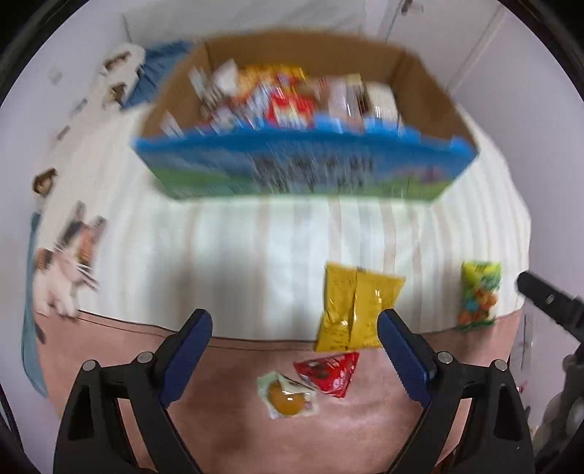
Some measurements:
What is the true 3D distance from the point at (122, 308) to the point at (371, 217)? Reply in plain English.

The estimated distance from the point at (371, 217) to the point at (122, 308) is 31.5 cm.

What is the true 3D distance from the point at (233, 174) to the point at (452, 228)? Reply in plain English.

The estimated distance from the point at (452, 228) to the point at (233, 174) is 27.1 cm.

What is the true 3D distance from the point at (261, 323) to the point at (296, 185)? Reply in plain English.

The estimated distance from the point at (296, 185) to the point at (261, 323) is 14.4 cm.

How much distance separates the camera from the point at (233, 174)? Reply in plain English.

The distance from the camera to the point at (233, 174) is 19.6 cm.

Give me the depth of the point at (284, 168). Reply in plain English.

The camera's distance to the point at (284, 168) comes out to 19.1 cm.

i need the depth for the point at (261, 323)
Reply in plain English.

The depth of the point at (261, 323) is 21.7 cm.

